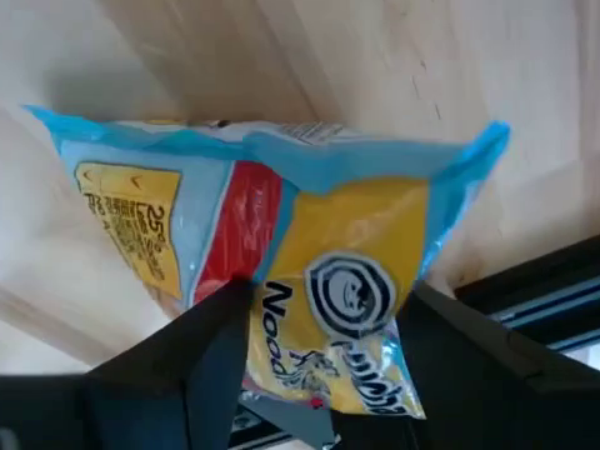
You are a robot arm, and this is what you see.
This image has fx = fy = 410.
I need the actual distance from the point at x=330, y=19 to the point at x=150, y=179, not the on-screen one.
About 6.6 centimeters
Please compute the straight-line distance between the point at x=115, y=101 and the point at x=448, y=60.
About 10.2 centimeters
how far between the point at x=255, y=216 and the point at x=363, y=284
About 2.8 centimeters
